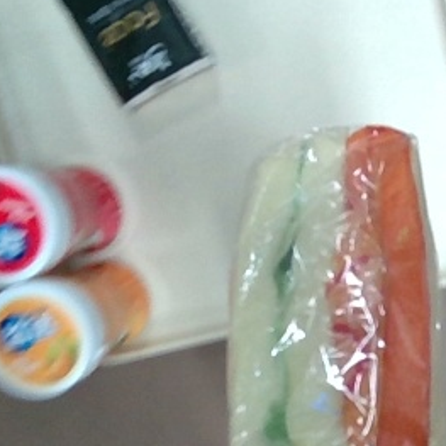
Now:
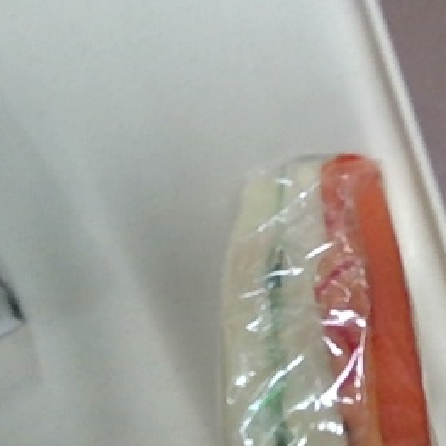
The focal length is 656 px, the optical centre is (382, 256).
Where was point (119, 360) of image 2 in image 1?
[266, 90]
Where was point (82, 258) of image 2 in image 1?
[249, 29]
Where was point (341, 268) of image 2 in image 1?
moved
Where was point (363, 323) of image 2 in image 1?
moved
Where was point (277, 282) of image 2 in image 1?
moved
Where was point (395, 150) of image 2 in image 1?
out of view
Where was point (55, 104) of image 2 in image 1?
out of view
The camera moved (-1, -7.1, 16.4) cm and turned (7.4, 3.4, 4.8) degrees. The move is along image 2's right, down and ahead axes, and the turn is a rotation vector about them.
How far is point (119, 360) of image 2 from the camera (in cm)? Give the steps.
In image 1: (266, 90)
Lens distortion: small
Without the rotation = (266, 90) rotated by (-7.4, -3.4, -4.8) degrees = (219, 188)
Disparity in y = 188 - 360 = -172 px
Pixels from centre = 188 - 256 = -68 px
Depth = (focal length × move down - pixels from centre × move ahead) / disparity = (656 × (-7.1) - (-68) × 16.4) / (-172) = (-4657.6 - (-1115.2)) / (-172) = -3542.4 / (-172) = 20.6 cm
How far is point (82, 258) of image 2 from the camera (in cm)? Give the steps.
In image 1: (249, 29)
Lens distortion: small
Without the rotation = (249, 29) rotated by (-7.4, -3.4, -4.8) degrees = (198, 131)
Disparity in y = 131 - 258 = -127 px
Pixels from centre = 131 - 256 = -125 px
Depth = (focal length × move down - pixels from centre × move ahead) / disparity = (656 × (-7.1) - (-125) × 16.4) / (-127) = (-4657.6 - (-2050)) / (-127) = -2607.6 / (-127) = 20.5 cm
